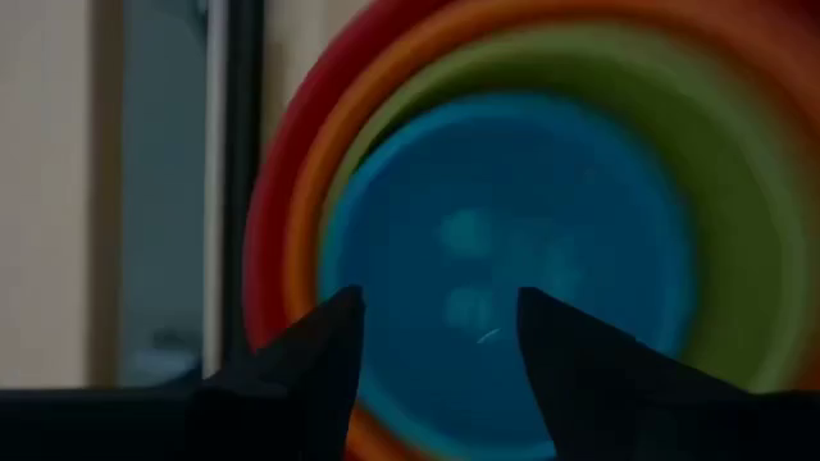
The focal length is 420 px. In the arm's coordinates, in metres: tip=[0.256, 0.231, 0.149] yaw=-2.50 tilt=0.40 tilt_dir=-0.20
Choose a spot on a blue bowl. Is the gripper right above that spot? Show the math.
Blue bowl: pixel (514, 256)
Spot straight below the gripper: (489, 263)
Offset right in the image ~ 0.012 m
Offset up in the image ~ 0.002 m
Image right, in the arm's axes = (cos(yaw), sin(yaw)) = (cos(-2.50), sin(-2.50)) = (-0.801, -0.598)
Image up, in the arm's axes = (-sin(yaw), cos(yaw)) = (0.598, -0.801)
Move = offset right * image right + offset up * image up = 0.012 * (-0.801, -0.598) + 0.002 * (0.598, -0.801) = (-0.008, -0.009) m
New position = tip + move = (0.256, 0.231) + (-0.008, -0.009) = (0.248, 0.222) m
Distance to move = sqrt((-0.008)**2 + (-0.009)**2) = 0.012 m
Lined up (within 0.02 m)? 0.012 < 0.02, so yes
